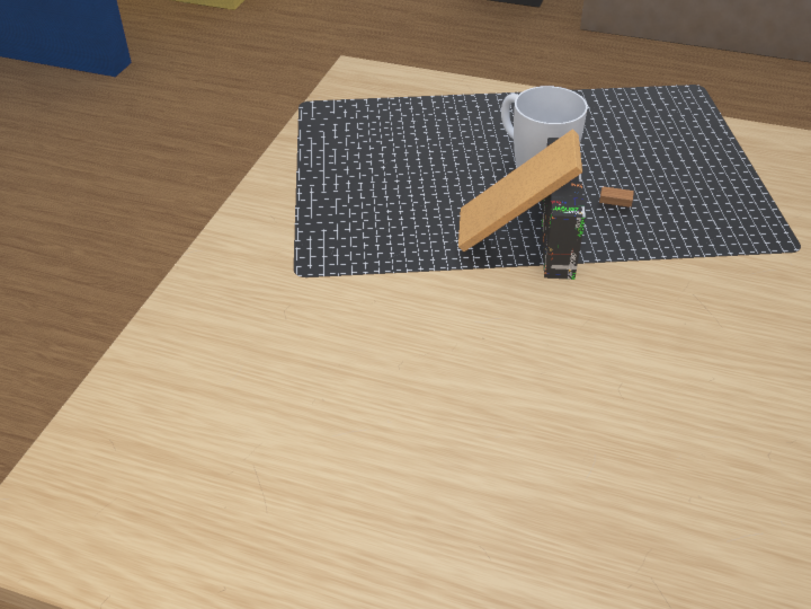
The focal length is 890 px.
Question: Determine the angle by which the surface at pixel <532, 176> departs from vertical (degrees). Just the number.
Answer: 46

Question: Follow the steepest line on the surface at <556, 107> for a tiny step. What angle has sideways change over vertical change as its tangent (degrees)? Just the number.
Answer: 3

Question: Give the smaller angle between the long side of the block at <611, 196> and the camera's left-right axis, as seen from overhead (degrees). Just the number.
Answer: 14

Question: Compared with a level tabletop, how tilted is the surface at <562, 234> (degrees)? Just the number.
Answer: 90

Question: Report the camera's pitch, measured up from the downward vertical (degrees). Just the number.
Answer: 47

